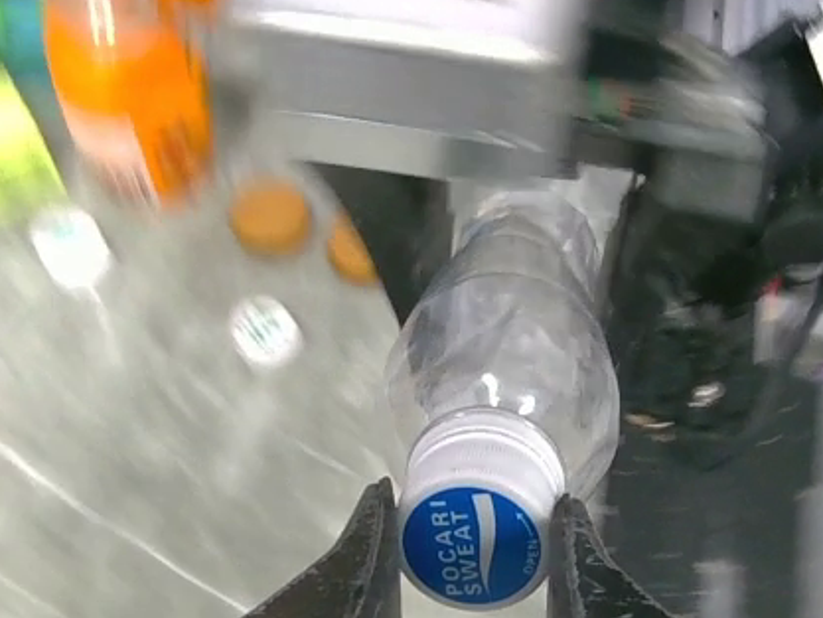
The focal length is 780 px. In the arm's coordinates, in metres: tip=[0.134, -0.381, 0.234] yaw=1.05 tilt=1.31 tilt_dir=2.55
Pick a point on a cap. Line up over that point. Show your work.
Cap: at (482, 486)
Going straight down, the gripper lands at: (491, 509)
Offset right in the picture ≈ -0.005 m
Offset up in the picture ≈ -0.001 m
Picture right, in the arm's axes = (cos(yaw), sin(yaw)) = (cos(1.05), sin(1.05)) = (0.498, 0.867)
Picture up, in the arm's axes = (-sin(yaw), cos(yaw)) = (-0.867, 0.498)
Move = offset right × picture right + offset up × picture up = -0.005 × (0.498, 0.867) + (-0.001) × (-0.867, 0.498) = (-0.002, -0.005) m
New position = tip + move = (0.134, -0.381) + (-0.002, -0.005) = (0.132, -0.386) m
Distance to move = √((-0.002)² + (-0.005)²) = 0.005 m
Lined up already (within 0.02 m)? 0.005 < 0.02, so yes
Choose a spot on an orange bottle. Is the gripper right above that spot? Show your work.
Orange bottle: at (133, 87)
Going straight down, the gripper lands at: (491, 509)
Offset right in the picture ≈ -0.134 m
Offset up in the picture ≈ 0.215 m
Picture right, in the arm's axes = (cos(yaw), sin(yaw)) = (cos(1.05), sin(1.05)) = (0.498, 0.867)
Picture up, in the arm's axes = (-sin(yaw), cos(yaw)) = (-0.867, 0.498)
Move = offset right × picture right + offset up × picture up = -0.134 × (0.498, 0.867) + 0.215 × (-0.867, 0.498) = (-0.253, -0.009) m
New position = tip + move = (0.134, -0.381) + (-0.253, -0.009) = (-0.119, -0.390) m
Distance to move = √((-0.253)² + (-0.009)²) = 0.253 m
Lined up (within 0.02 m)? 0.253 ≥ 0.02, so no
